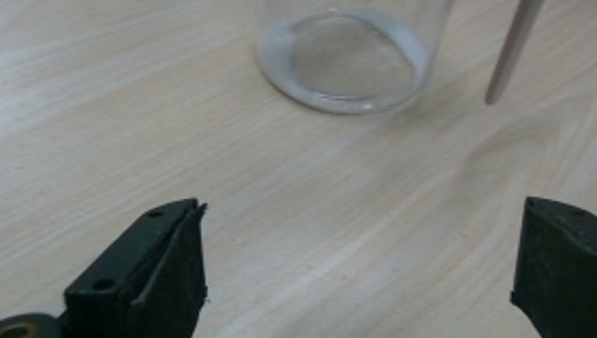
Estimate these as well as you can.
How much distance separates the camera from the point at <129, 148>?
17.6 centimetres

How much distance separates the camera from the point at <262, 24>?
19.6 centimetres

How much distance separates the camera from the point at <595, 105>?
21.0 centimetres

How much distance separates the camera from the point at <319, 281>?
14.5 centimetres

How much distance separates the camera from the point at <431, 75>?
21.1 centimetres

How much distance separates the camera from the point at <232, 223>?
15.8 centimetres

Depth to the point at <298, 244>, please.
15.4 centimetres

